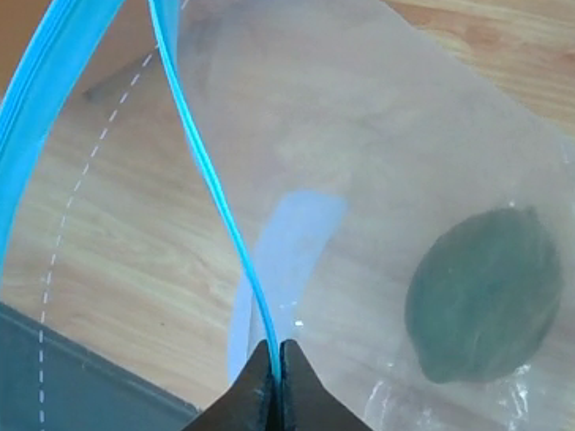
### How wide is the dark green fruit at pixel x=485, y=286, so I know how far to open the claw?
8.2 cm

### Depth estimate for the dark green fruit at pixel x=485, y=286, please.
31.8 cm

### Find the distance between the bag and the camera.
33.6 cm

